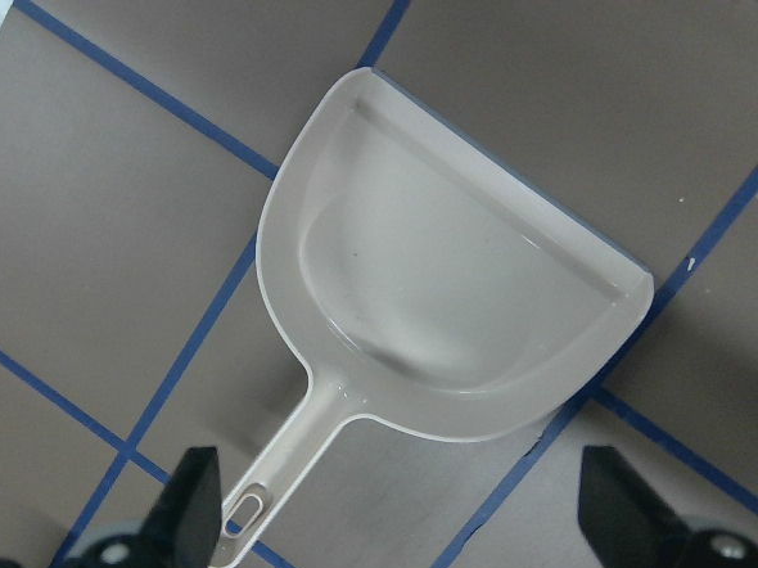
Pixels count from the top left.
Q: In the direction the gripper is pointing, how far off is the handle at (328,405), in mm? Reply in plain English.
A: 187 mm in the pointing direction.
Q: Give the horizontal offset in the image from the fingertips to the handle. I need it in mm. Reply in plain English.
A: 33 mm left, more or less.
